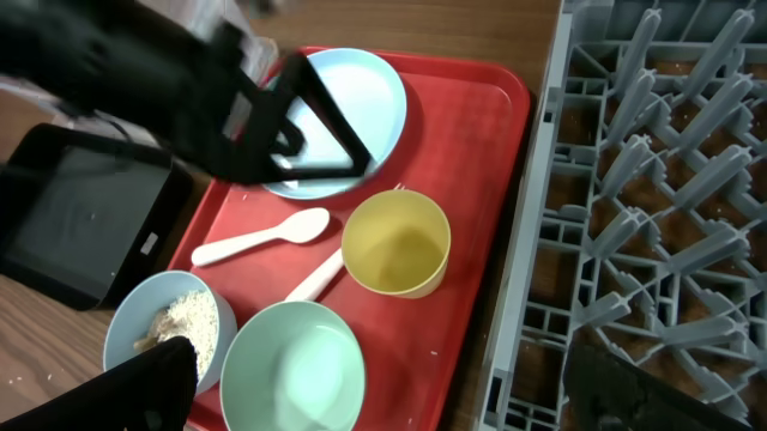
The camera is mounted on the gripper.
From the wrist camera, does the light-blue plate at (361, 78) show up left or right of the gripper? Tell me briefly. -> The light-blue plate lies to the gripper's left.
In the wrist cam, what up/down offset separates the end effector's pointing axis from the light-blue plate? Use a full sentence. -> To line the gripper up with the light-blue plate in its own frame, it must move 1.2 inches up.
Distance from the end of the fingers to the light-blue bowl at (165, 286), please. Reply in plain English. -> Distance from the fingertips to the light-blue bowl at (165, 286): 13.3 inches.
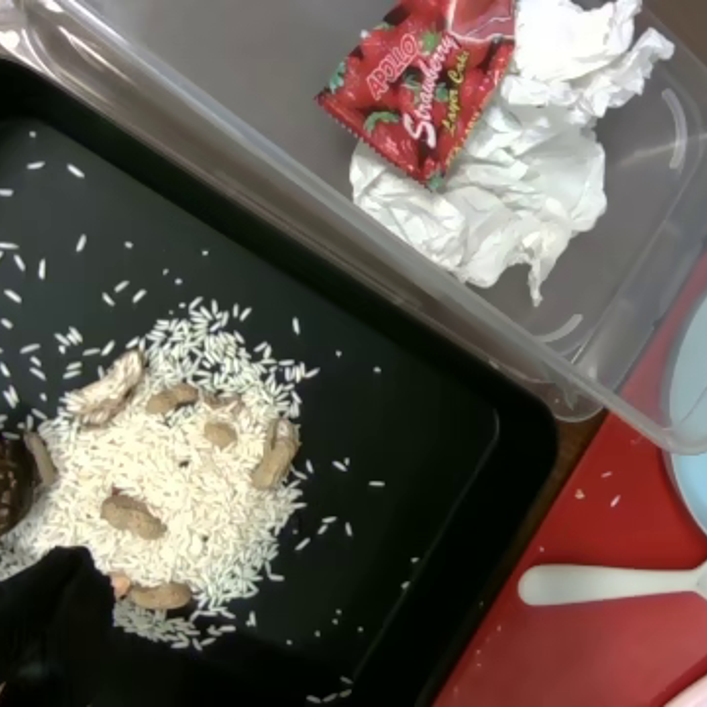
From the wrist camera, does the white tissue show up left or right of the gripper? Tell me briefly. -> The white tissue lies to the gripper's right.
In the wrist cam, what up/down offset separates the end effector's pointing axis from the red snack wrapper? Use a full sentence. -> To line the gripper up with the red snack wrapper in its own frame, it must move 2.3 inches up.
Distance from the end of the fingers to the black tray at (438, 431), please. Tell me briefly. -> Distance from the fingertips to the black tray: 8.2 inches.
